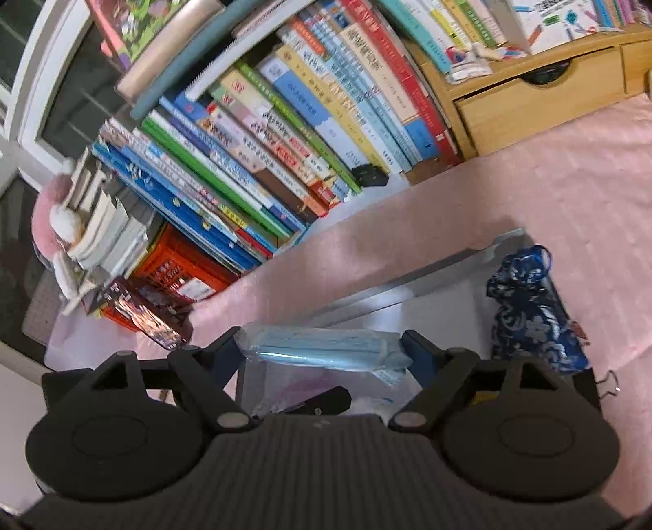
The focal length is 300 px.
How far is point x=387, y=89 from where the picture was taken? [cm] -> around 27.7 centimetres
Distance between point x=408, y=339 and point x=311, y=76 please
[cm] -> around 27.7 centimetres
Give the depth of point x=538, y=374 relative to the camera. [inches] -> around 2.6 inches
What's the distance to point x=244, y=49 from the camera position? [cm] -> around 22.9 centimetres
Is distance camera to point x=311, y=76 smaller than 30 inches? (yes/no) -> yes
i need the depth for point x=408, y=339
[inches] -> around 4.7 inches
